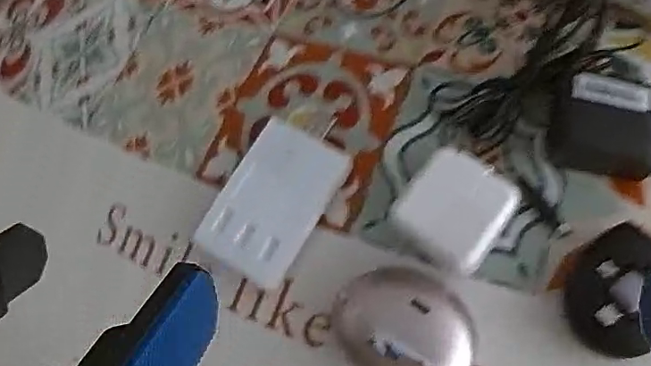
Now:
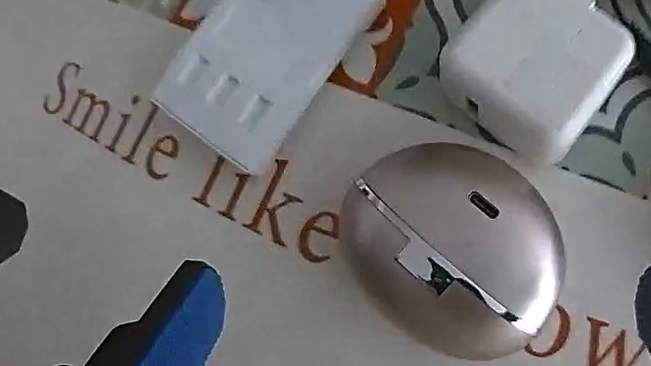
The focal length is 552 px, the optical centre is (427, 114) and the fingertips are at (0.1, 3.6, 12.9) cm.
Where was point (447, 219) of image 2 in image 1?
[398, 315]
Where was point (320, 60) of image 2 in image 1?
[310, 212]
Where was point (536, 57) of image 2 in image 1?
[449, 210]
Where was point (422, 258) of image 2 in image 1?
[382, 341]
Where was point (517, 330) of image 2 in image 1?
out of view
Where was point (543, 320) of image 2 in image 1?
out of view
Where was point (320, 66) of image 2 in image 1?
[310, 216]
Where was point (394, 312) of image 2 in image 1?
out of view
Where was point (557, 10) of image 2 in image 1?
[463, 178]
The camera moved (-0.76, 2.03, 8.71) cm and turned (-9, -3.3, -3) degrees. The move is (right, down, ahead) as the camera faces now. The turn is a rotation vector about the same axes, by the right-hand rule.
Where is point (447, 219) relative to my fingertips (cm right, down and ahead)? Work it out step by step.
In image 1: (398, 315)
Lens distortion: too large to triangulate
Estimated depth ≈ 13.4 cm
Right of the camera = (x − centre x) × depth / focal length = (447 − 427) × 13.4 / 552 = 0.5 cm
Down from the camera = (y − centre y) × depth / focal length = (219 − 114) × 13.4 / 552 = 2.5 cm
From the fingertips = (right, down, depth) − fingertips = (0.5, 2.5, 13.4) − (0.1, 3.6, 12.9) = (0.4, -1.1, 0.5) cm
Between the fingers? maybe
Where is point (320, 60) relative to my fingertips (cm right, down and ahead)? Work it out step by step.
In image 1: (310, 212)
Lens distortion: too large to triangulate
Estimated depth ≈ 16.9 cm
Right of the camera = (x − centre x) × depth / focal length = (320 − 427) × 16.9 / 552 = -3.3 cm
Down from the camera = (y − centre y) × depth / focal length = (60 − 114) × 16.9 / 552 = -1.7 cm
From the fingertips = (right, down, depth) − fingertips = (-3.3, -1.7, 16.9) − (0.1, 3.6, 12.9) = (-3.4, -5.3, 4.0) cm
Between the fingers? no
